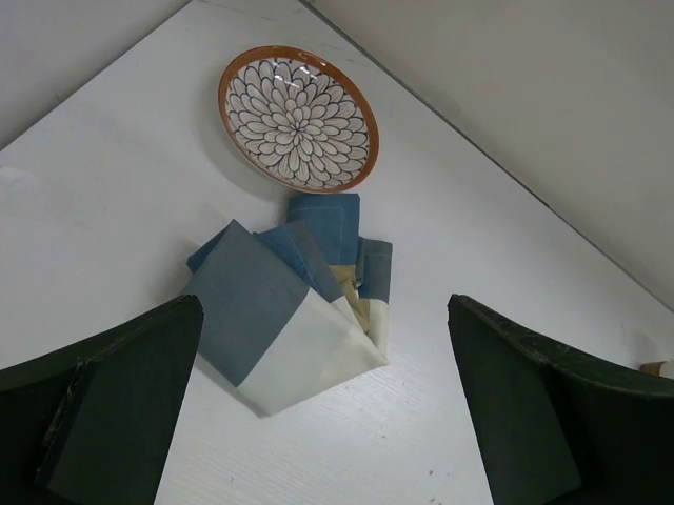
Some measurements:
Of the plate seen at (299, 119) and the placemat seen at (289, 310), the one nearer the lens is the placemat.
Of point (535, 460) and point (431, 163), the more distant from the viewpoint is point (431, 163).
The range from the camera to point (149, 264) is 15.3 in.
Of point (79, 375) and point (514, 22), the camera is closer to point (79, 375).
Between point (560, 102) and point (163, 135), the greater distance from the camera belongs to point (560, 102).
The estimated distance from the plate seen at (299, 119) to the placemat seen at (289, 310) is 10.3 in.
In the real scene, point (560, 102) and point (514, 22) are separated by 5.3 in, point to point.
